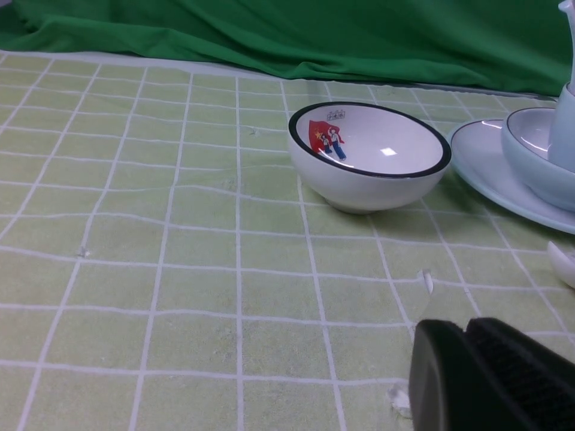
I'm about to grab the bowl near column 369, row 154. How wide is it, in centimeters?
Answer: 10.7 centimeters
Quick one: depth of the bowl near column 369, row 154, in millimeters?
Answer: 419 millimeters
